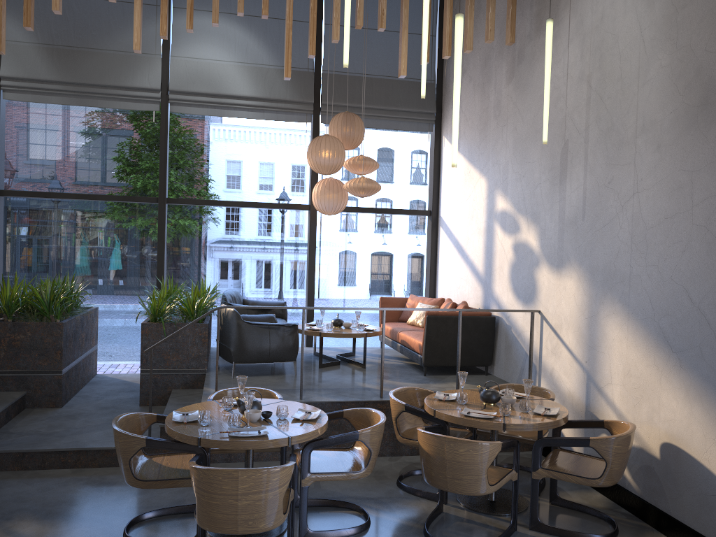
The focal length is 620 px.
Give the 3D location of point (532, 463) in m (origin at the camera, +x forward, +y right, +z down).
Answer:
(4.34, 1.22, 1.37)

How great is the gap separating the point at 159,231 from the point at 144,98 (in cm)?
178

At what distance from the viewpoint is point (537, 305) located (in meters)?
6.23

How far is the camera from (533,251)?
20.8 ft

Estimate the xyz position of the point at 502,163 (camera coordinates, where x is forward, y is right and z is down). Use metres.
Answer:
(7.11, 1.66, -1.20)

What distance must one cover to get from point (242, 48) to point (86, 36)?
202cm

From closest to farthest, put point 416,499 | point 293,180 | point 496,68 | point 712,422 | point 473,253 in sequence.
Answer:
point 712,422
point 416,499
point 496,68
point 473,253
point 293,180

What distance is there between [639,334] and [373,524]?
2.42 m

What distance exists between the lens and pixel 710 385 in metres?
3.99

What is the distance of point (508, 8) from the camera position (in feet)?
21.2

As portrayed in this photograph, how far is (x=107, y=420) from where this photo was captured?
609 centimetres

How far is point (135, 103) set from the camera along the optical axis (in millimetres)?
8320

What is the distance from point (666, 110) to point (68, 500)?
206 inches

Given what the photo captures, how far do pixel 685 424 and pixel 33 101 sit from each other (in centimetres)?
816

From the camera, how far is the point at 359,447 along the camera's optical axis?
15.0 ft

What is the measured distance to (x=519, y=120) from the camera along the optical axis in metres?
6.73

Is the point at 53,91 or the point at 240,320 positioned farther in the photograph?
the point at 53,91

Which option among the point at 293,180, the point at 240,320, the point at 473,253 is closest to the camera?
the point at 240,320

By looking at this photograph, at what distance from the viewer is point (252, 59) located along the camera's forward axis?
8596 mm

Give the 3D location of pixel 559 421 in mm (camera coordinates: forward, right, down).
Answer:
(4462, 1451, 1104)

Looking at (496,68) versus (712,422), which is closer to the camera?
(712,422)

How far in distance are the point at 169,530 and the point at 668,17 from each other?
501cm

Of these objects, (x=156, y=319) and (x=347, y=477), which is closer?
(x=347, y=477)
